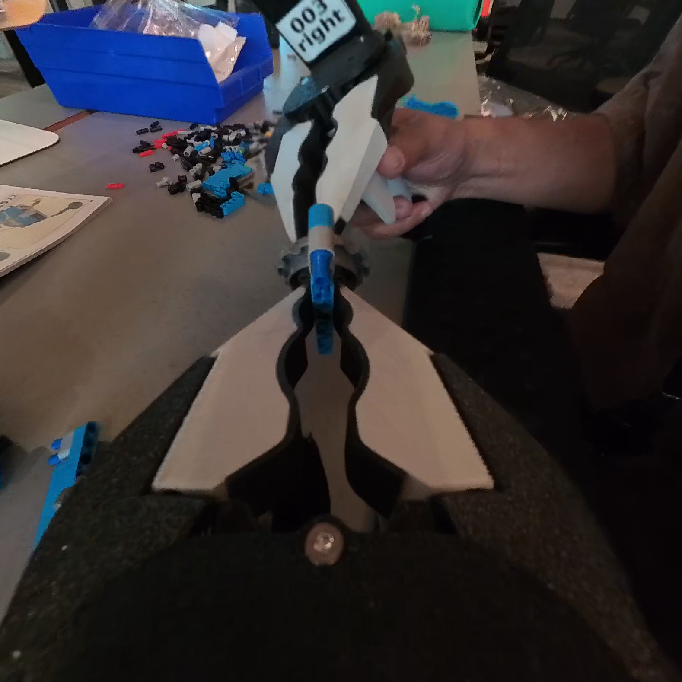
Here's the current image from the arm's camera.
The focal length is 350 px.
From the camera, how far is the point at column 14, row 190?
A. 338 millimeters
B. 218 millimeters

A

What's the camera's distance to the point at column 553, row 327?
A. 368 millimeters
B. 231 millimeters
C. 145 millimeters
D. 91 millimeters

B

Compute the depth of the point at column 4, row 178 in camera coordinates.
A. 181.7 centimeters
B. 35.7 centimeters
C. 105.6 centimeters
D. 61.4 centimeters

B

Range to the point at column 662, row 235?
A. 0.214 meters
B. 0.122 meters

A

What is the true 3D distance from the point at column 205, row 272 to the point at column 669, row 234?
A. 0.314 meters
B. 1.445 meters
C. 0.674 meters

A

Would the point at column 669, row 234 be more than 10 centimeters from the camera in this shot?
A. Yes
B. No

A

